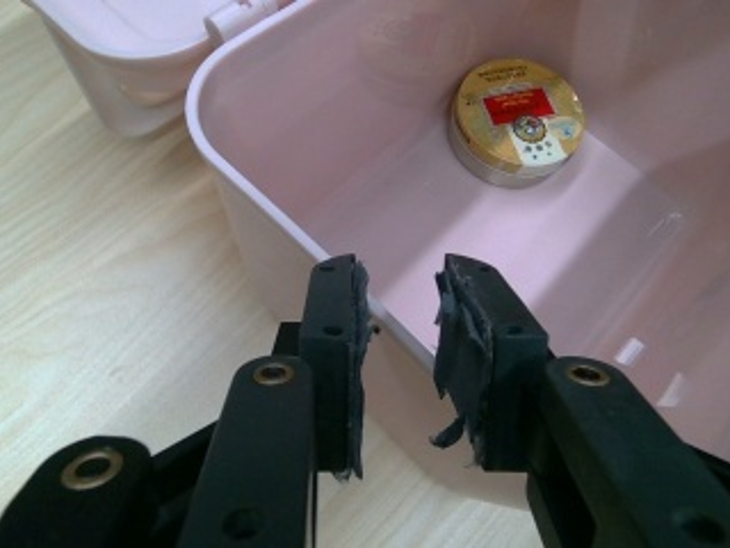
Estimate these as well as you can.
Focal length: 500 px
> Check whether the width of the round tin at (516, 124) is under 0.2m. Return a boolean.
true
